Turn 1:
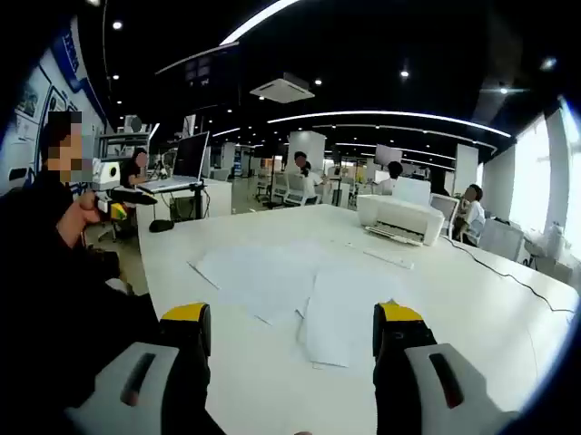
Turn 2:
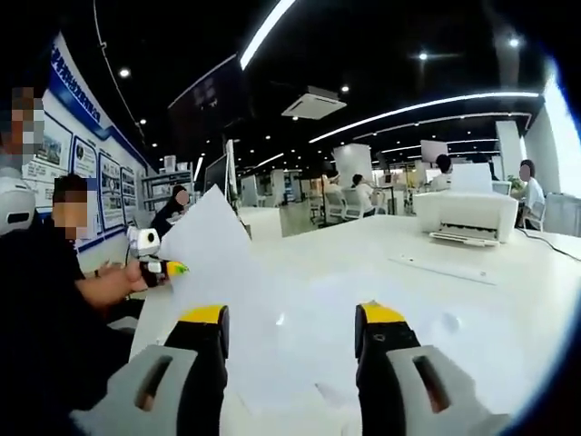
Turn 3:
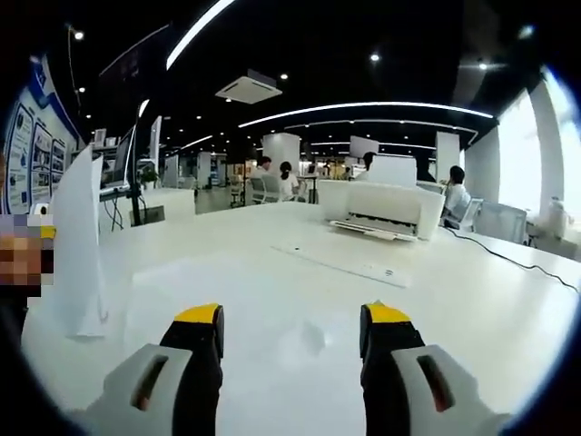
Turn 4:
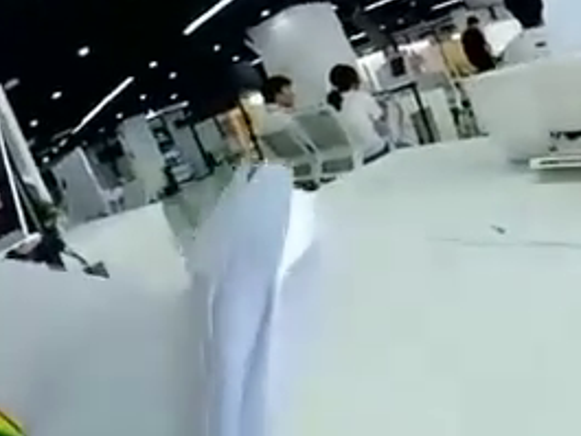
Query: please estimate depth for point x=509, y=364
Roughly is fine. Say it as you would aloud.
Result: Twenty-four centimetres.
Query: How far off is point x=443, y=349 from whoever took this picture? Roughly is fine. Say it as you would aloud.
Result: Twenty-eight centimetres.
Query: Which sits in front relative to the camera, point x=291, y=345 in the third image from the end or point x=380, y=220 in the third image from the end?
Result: Point x=291, y=345 in the third image from the end.
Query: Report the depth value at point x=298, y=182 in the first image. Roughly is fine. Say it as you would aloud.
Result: Three hundred thirty-six centimetres.
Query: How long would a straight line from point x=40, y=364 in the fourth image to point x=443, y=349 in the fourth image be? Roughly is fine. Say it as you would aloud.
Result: Twenty-five centimetres.
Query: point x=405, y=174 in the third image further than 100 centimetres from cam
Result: No.
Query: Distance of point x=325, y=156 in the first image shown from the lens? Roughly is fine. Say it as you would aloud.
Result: Five hundred sixteen centimetres.
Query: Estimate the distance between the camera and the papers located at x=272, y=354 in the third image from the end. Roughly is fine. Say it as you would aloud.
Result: Nineteen centimetres.
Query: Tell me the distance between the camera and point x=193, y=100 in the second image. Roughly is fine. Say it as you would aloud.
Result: Seventy-four centimetres.
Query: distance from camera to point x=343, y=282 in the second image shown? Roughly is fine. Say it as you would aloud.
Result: Thirty-six centimetres.
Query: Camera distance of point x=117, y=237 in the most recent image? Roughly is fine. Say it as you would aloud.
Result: One hundred ninety-five centimetres.
